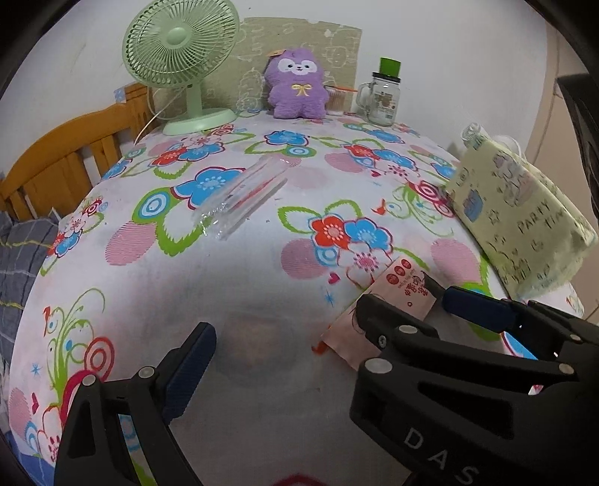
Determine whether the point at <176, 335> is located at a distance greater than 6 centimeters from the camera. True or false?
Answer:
True.
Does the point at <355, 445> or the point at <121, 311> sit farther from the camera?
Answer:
The point at <121, 311>.
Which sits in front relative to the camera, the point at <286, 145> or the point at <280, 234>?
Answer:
The point at <280, 234>.
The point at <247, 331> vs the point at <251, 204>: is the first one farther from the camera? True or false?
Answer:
False.
